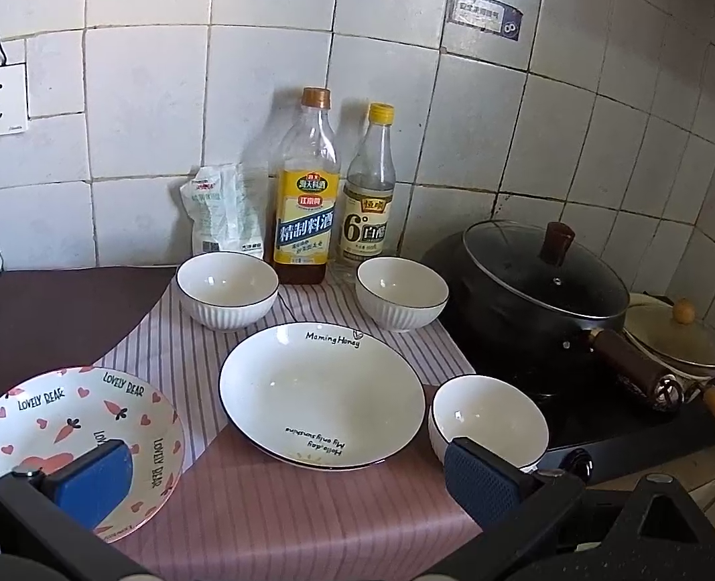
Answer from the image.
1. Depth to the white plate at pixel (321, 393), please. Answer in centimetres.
50.3 centimetres
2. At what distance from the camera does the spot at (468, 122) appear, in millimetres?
696 millimetres
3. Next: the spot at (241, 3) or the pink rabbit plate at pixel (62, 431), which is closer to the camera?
the pink rabbit plate at pixel (62, 431)
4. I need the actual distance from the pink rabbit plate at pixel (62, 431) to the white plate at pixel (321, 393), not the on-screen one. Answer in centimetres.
26.1 centimetres
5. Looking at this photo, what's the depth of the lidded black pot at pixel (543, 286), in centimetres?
58.1 centimetres
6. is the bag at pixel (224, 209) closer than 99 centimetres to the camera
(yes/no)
yes
